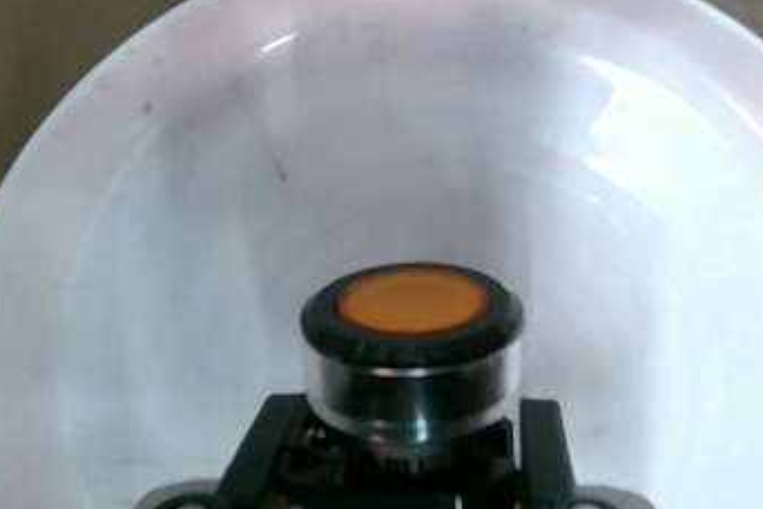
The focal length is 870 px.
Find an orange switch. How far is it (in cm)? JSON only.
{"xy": [413, 353], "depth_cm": 12.0}
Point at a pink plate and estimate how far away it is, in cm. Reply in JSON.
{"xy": [648, 199], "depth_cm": 16.1}
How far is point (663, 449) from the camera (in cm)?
17.0
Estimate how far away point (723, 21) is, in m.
0.148
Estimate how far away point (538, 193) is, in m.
0.161
